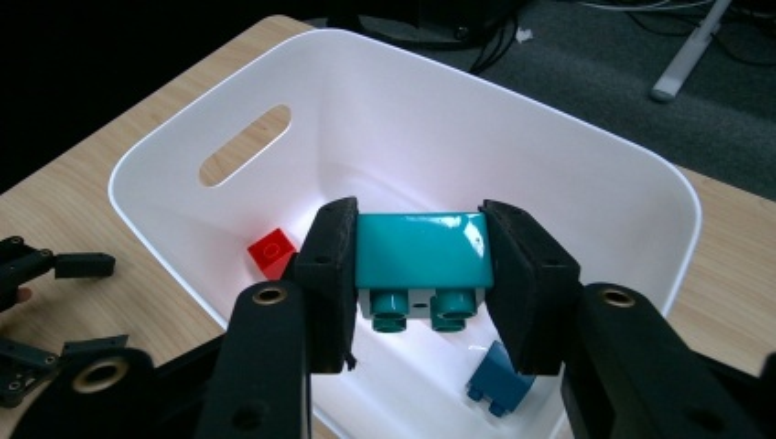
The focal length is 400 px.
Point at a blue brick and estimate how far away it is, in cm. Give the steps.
Position in the image: (495, 377)
Edge pixels: (480, 366), (522, 397)
Apparent size = √((522 − 480)² + (397 − 366)²) = 52 px
Real size ≈ 3.1 cm
Depth = focal length × real size ÷ apparent size = 400 × 3.1 ÷ 52 = 23.8 cm
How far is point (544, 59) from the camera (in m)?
1.49
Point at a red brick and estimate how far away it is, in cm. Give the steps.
Position in the image: (273, 253)
Edge pixels: (257, 266), (292, 243)
Apparent size = √((292 − 257)² + (266 − 243)²) = 42 px
Real size ≈ 3.3 cm
Depth = focal length × real size ÷ apparent size = 400 × 3.3 ÷ 42 = 31.4 cm
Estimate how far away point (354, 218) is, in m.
0.10
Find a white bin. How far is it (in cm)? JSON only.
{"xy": [412, 101], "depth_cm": 27.1}
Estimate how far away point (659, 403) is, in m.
0.05
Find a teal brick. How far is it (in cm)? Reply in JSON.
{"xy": [421, 253], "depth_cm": 9.8}
